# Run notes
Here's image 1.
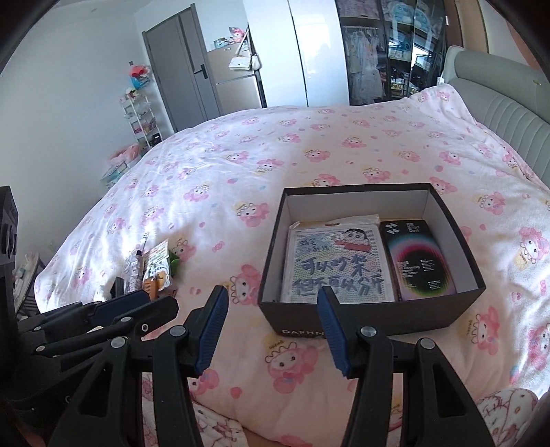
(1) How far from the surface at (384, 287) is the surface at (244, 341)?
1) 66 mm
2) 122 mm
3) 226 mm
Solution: 3)
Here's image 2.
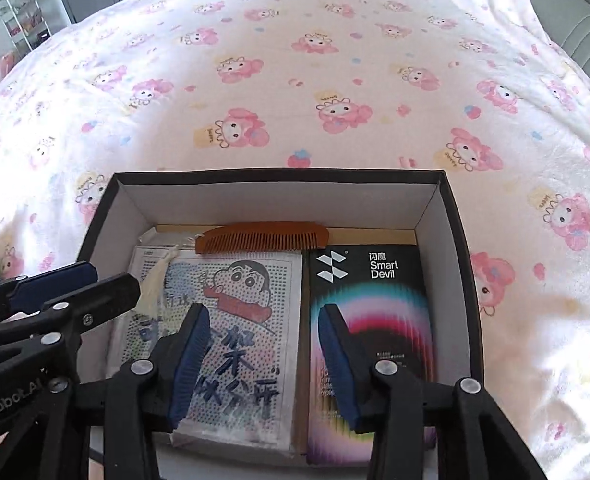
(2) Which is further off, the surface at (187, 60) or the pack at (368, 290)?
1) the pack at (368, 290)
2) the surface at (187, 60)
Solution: 2)
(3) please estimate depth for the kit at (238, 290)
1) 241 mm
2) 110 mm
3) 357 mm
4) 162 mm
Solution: 1)
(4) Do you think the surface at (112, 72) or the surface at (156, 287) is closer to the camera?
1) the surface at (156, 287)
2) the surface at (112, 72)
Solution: 1)
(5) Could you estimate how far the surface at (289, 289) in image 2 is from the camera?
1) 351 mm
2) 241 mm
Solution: 2)
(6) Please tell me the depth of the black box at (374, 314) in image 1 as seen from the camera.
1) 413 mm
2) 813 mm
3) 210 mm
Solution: 3)
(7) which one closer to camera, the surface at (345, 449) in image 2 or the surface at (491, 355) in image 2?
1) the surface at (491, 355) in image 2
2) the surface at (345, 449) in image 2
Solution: 2)
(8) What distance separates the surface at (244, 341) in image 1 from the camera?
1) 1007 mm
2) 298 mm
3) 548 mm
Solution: 2)
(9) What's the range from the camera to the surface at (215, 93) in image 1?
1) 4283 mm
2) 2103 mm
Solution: 2)
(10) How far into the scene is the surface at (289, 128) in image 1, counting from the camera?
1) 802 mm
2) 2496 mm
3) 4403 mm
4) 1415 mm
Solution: 1)
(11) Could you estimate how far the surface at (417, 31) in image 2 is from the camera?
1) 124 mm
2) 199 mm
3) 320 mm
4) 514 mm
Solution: 4)
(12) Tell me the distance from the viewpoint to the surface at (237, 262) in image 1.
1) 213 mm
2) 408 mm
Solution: 2)
